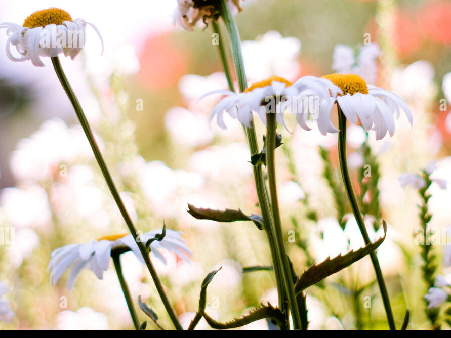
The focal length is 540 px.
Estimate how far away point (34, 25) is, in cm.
28.3
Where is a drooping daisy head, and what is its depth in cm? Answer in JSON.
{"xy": [104, 251], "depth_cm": 29.0}
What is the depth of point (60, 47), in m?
0.272
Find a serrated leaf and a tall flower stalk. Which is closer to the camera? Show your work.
Serrated leaf: pixel (335, 264), depth ≈ 25.2 cm
Tall flower stalk: pixel (253, 150), depth ≈ 28.0 cm
Comparison: 25.2 < 28.0
Closer: serrated leaf
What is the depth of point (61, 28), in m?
0.276
